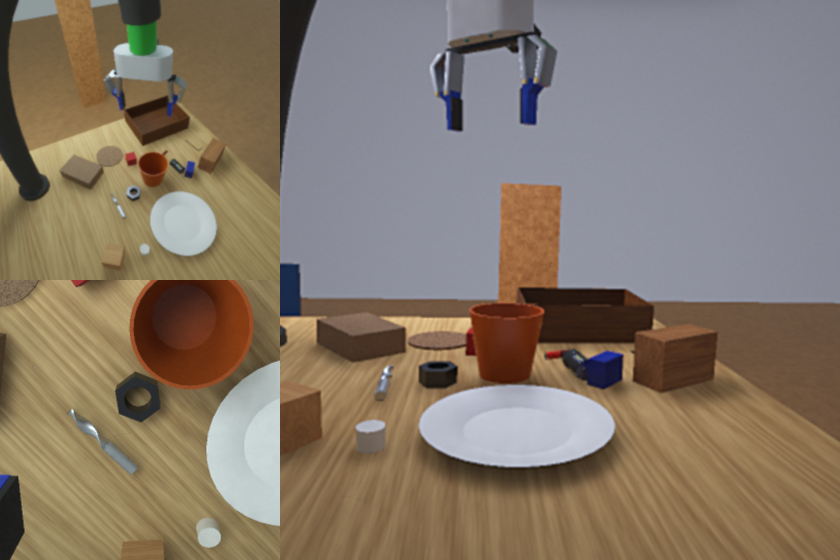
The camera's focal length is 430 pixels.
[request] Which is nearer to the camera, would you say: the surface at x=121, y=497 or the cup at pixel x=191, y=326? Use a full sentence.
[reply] Out of the surface at x=121, y=497 and the cup at pixel x=191, y=326, closest to the camera is the cup at pixel x=191, y=326.
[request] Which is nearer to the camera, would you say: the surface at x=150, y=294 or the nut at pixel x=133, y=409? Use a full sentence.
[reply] Out of the surface at x=150, y=294 and the nut at pixel x=133, y=409, closest to the camera is the surface at x=150, y=294.
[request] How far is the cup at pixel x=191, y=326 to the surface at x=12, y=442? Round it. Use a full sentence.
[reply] The cup at pixel x=191, y=326 and the surface at x=12, y=442 are 21 centimeters apart.
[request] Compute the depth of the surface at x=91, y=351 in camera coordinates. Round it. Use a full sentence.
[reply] The surface at x=91, y=351 appears at a camera distance of 40 centimeters.
